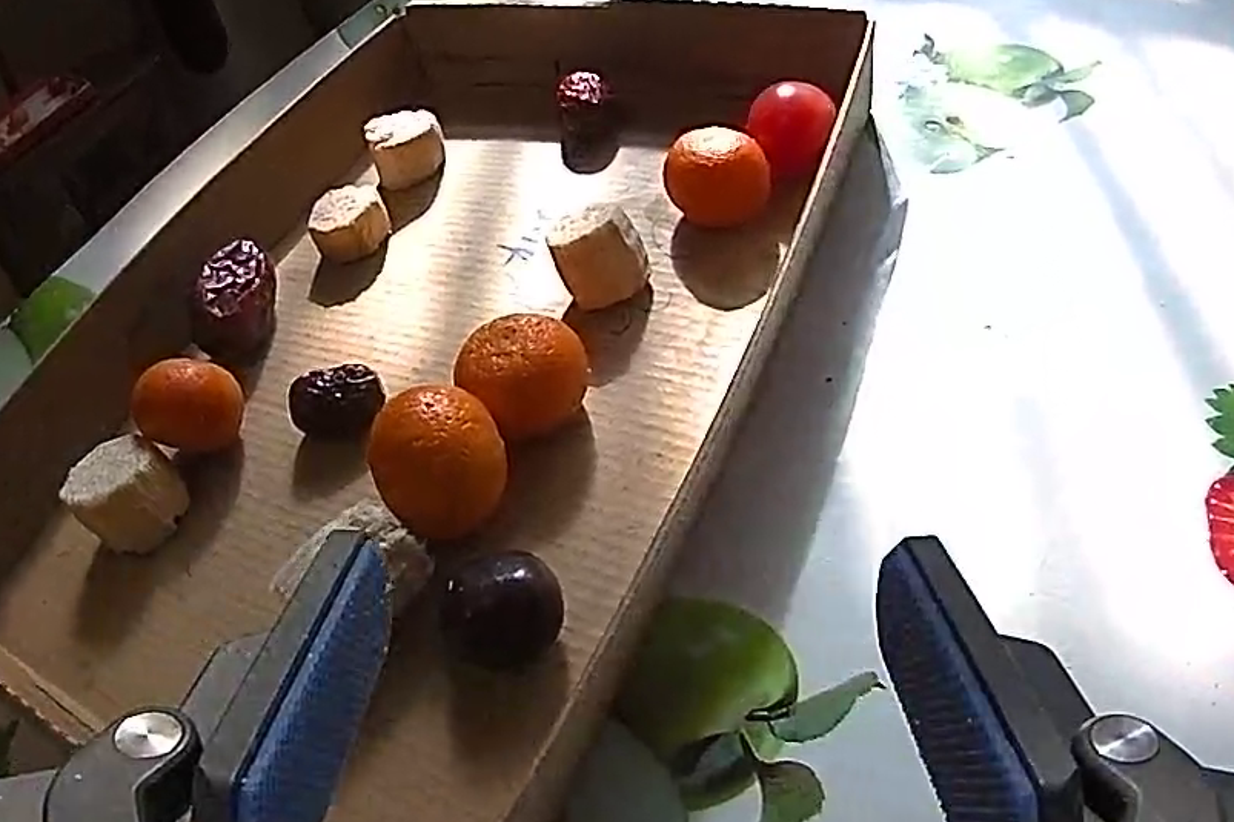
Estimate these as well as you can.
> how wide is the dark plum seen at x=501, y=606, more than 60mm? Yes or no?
No.
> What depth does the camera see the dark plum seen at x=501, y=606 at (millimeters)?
Approx. 186mm.
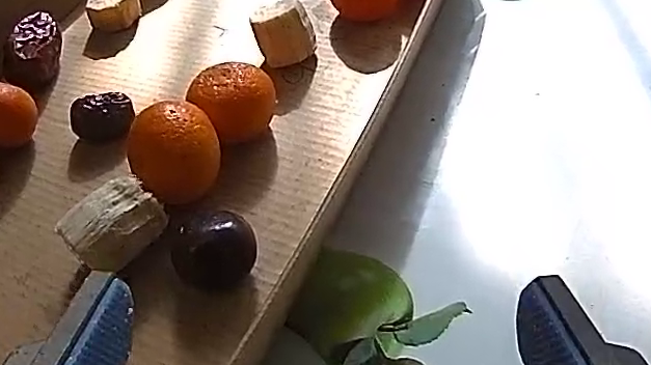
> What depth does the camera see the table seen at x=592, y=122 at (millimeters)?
Approx. 239mm.
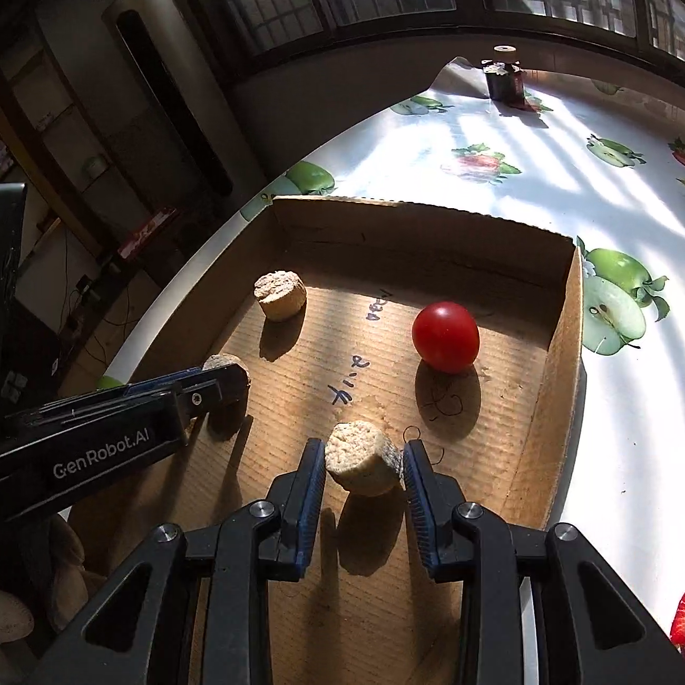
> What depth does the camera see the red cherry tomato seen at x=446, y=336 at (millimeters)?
Approx. 128mm.
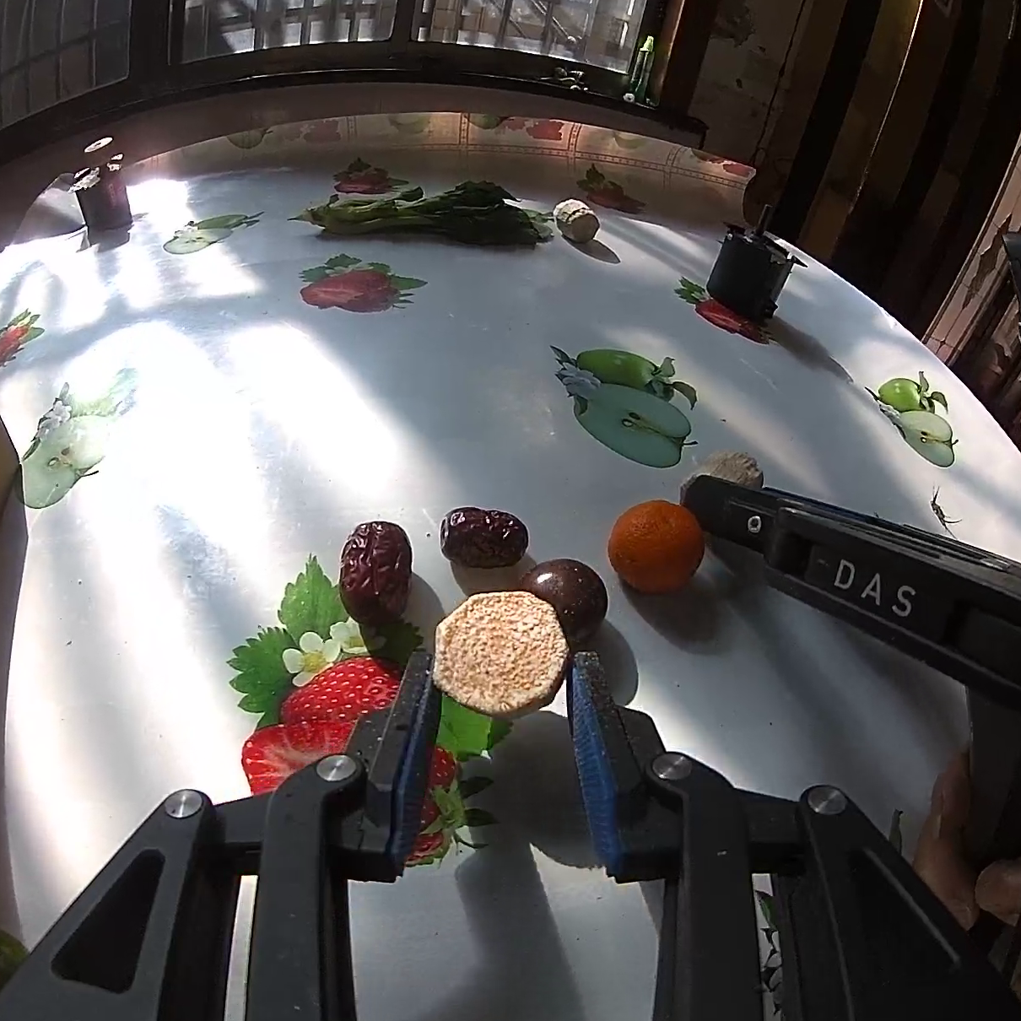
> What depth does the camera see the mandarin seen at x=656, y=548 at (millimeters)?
Approx. 157mm.
